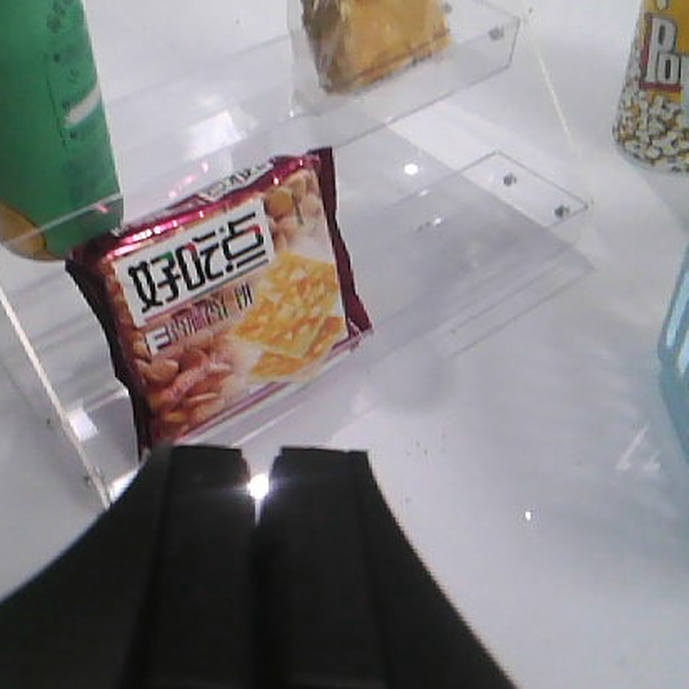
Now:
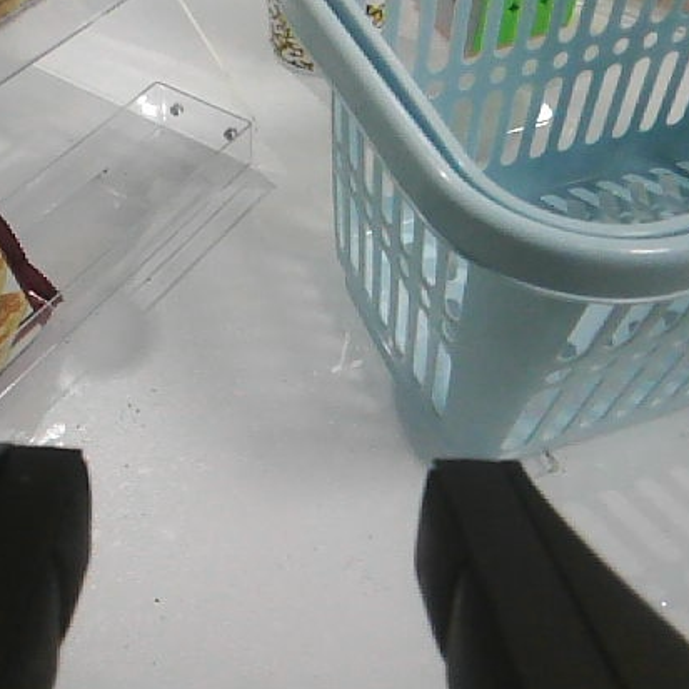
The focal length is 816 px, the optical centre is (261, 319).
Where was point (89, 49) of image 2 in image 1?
[430, 111]
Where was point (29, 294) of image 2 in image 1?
[348, 321]
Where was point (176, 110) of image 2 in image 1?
[508, 181]
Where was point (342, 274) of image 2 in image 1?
[658, 370]
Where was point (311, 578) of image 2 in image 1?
[578, 665]
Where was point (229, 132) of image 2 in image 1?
[560, 210]
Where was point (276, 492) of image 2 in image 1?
[553, 570]
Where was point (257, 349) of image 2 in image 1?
[554, 425]
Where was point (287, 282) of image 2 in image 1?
[596, 367]
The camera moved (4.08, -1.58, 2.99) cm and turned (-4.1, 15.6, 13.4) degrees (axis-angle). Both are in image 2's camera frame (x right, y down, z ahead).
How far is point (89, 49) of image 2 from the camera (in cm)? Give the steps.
Same point in image 1: (430, 111)
Lens distortion: small
Corrected for the turn = (430, 111) rotated by (4.1, -15.6, -13.4) degrees = (148, 42)
Shift in x = 148 - 89 = 59 px
Pixels from centre = 148 - 261 = -113 px
Depth = (focal length * move right - pixels from centre * move ahead) / shift = (816 * 4.08 - (-113) * 2.99) / 59 = (3329.28 - (-337.87)) / 59 = 3667.15 / 59 = 62.2 cm
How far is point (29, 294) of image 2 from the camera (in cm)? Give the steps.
Same point in image 1: (348, 321)
Lens distortion: small
Corrected for the turn = (348, 321) rotated by (4.1, -15.6, -13.4) degrees = (117, 268)
Shift in x = 117 - 29 = 88 px
Pixels from centre = 117 - 261 = -144 px
Depth = (focal length * move right - pixels from centre * move ahead) / shift = (816 * 4.08 - (-144) * 2.99) / 88 = (3329.28 - (-430.56)) / 88 = 3759.84 / 88 = 42.7 cm
